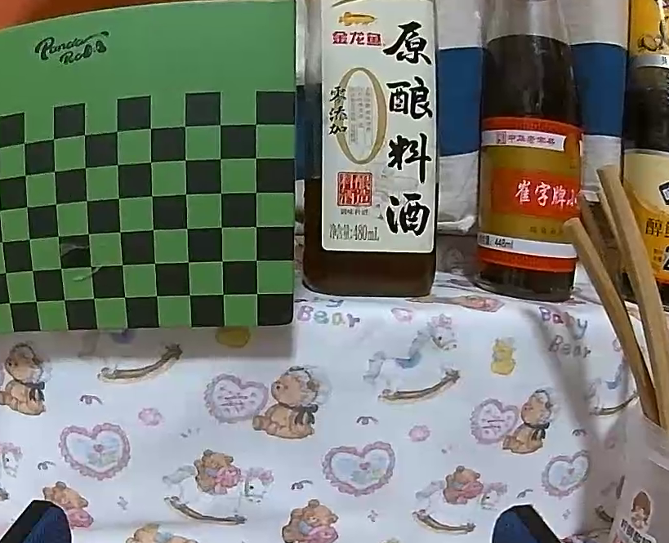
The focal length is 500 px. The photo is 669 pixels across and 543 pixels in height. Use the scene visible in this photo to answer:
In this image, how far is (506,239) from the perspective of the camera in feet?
0.896

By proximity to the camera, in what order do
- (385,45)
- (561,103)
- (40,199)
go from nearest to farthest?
(40,199) → (385,45) → (561,103)

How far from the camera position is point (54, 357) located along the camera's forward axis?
203 millimetres

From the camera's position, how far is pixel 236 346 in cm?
21.7

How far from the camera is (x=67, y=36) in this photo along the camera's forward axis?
0.163 meters

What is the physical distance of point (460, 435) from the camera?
243mm

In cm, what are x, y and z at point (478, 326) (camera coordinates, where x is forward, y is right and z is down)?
(23.5, 7.0, 2.5)

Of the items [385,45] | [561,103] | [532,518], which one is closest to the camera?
[532,518]

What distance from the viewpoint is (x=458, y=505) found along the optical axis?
0.251 m

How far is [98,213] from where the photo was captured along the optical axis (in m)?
0.178

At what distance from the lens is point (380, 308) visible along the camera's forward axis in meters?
0.232

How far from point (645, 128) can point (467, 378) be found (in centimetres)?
20.6

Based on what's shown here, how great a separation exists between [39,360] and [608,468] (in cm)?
32.8

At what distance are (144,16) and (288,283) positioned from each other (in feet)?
0.399

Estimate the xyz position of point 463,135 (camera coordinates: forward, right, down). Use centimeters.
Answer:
(28.6, 7.7, -8.2)

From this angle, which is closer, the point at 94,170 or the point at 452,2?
the point at 94,170

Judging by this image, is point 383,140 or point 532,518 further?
point 383,140

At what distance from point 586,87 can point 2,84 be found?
33.0 centimetres

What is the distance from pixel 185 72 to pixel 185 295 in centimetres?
8.7

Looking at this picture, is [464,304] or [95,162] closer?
[95,162]

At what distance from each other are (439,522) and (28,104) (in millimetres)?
289

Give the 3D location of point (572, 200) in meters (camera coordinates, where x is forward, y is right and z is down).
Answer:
(0.263, 0.136, -0.045)

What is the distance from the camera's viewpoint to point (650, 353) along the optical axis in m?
0.190
